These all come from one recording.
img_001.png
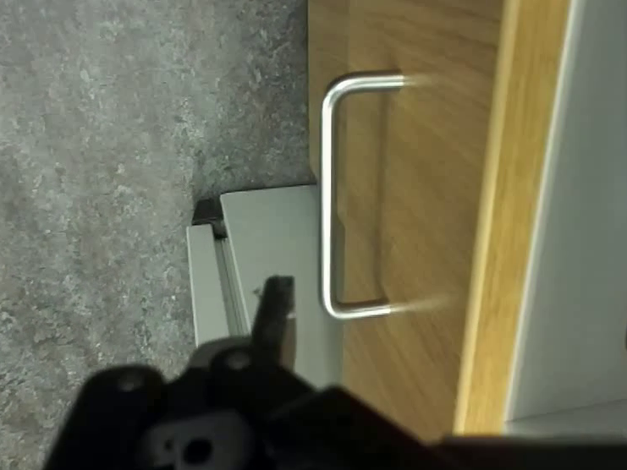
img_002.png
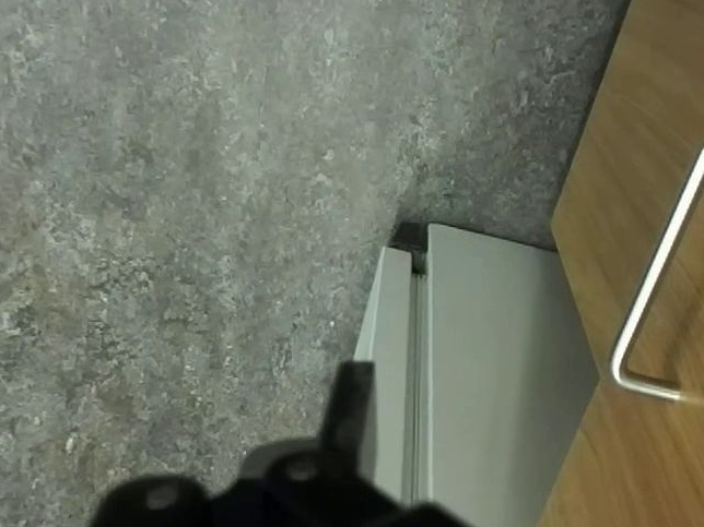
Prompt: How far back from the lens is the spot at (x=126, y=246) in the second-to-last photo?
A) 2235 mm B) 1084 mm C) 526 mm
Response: B

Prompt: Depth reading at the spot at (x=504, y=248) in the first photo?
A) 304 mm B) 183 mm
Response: B

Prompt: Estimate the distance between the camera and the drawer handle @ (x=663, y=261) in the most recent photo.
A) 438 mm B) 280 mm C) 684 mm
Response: B

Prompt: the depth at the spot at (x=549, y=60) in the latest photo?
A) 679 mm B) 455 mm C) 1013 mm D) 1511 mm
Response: C

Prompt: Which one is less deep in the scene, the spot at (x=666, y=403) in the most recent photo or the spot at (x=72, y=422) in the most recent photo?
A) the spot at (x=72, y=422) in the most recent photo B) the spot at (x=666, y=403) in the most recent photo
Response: B

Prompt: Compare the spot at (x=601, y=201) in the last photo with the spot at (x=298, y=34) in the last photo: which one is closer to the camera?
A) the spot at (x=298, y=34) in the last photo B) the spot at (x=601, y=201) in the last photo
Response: B

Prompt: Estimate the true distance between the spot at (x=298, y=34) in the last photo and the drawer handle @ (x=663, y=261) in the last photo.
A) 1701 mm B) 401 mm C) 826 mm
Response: C

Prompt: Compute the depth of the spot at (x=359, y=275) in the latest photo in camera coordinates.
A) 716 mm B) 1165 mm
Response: B

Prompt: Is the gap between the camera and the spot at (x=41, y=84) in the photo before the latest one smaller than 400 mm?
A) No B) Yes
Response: A

